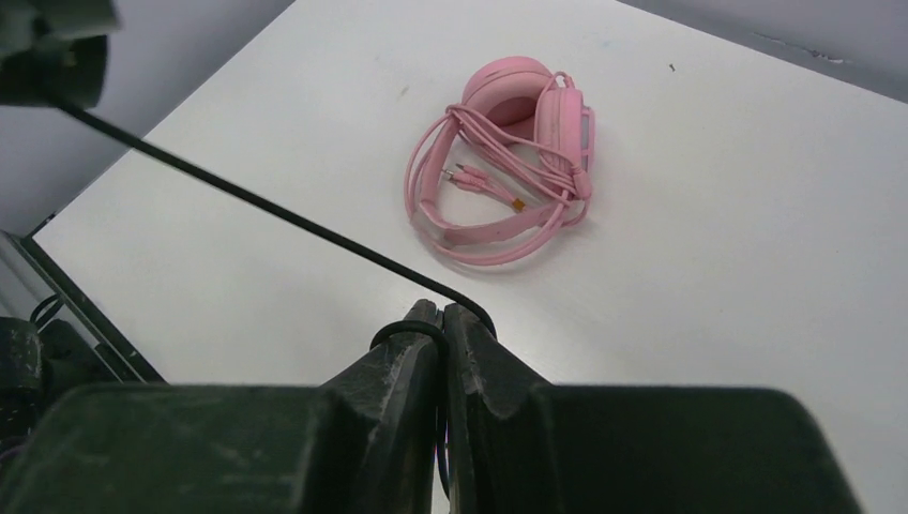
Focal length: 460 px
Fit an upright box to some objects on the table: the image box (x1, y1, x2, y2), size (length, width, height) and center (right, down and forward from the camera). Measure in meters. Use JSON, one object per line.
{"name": "pink headphones", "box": [405, 57, 594, 266], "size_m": [0.240, 0.195, 0.102], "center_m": [0.038, -0.117, 0.475]}

